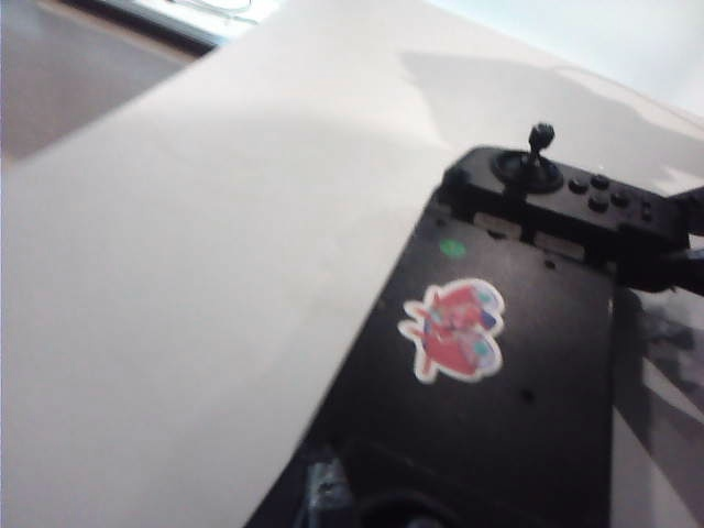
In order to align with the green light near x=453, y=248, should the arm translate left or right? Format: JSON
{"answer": "right"}
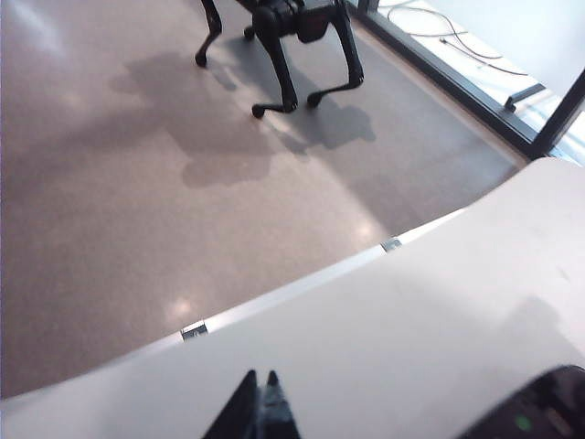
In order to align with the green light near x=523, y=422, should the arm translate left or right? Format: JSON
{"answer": "right"}
